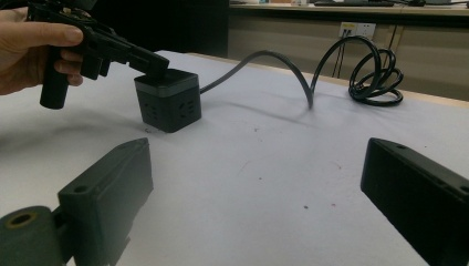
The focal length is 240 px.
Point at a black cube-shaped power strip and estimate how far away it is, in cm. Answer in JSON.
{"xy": [168, 95], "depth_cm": 26.0}
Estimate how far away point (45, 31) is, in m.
0.22
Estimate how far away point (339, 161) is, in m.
0.23
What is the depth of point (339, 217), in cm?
17.3
